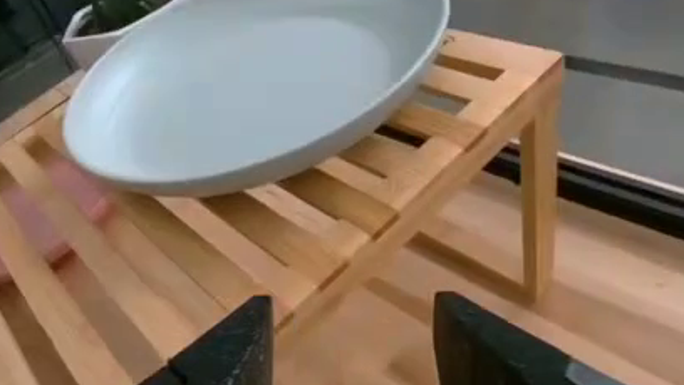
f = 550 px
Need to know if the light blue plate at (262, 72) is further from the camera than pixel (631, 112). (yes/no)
No
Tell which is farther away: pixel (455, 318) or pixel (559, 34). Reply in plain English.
Pixel (559, 34) is further away.
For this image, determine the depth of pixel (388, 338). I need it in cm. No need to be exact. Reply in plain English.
Pixel (388, 338) sits about 36 cm away.
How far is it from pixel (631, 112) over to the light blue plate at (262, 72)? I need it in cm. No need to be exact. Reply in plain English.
It comes to 155 cm.
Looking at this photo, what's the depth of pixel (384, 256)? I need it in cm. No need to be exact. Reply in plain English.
It's about 21 cm away.
